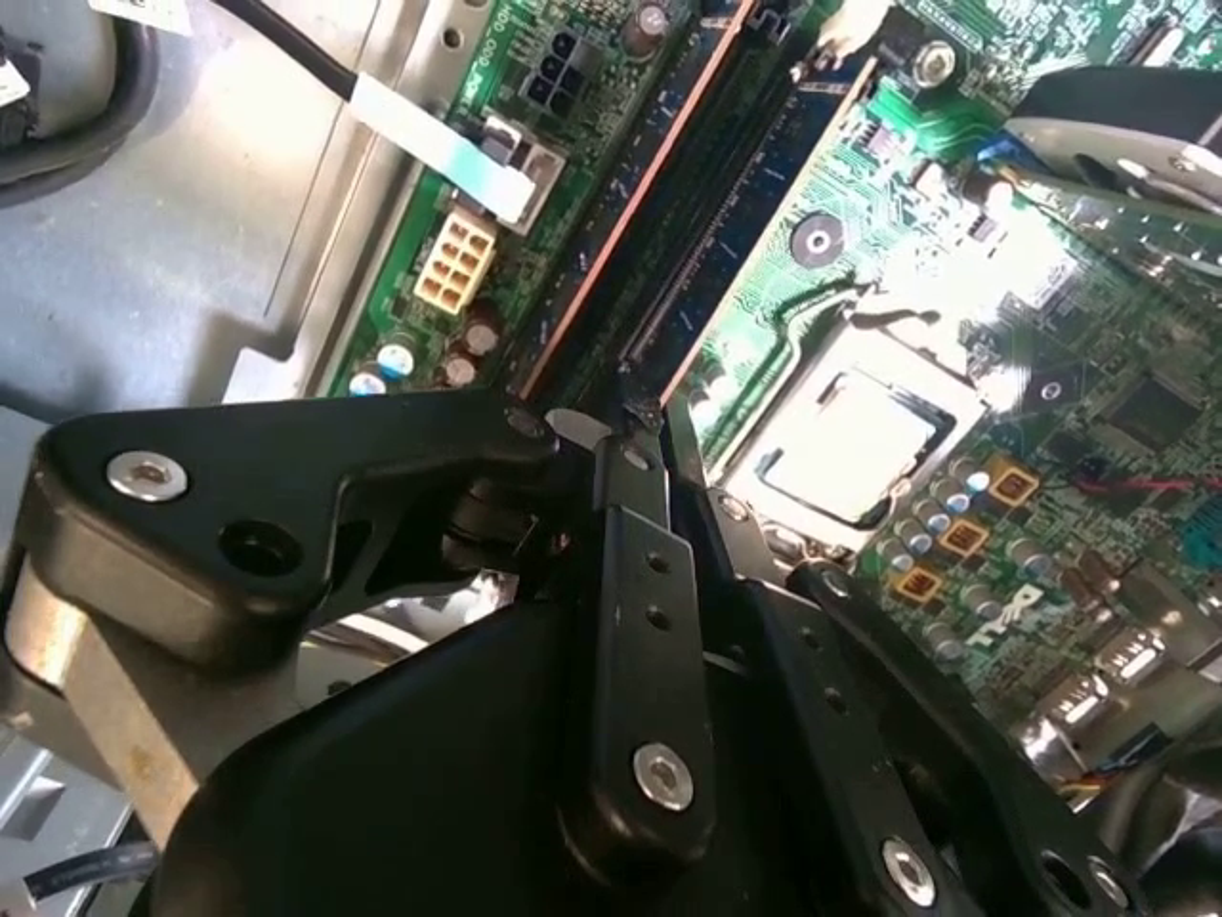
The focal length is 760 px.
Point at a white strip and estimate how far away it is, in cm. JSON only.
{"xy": [499, 186], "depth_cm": 13.5}
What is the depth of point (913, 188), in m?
0.16
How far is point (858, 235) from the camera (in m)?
0.17
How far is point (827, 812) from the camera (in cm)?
6.8
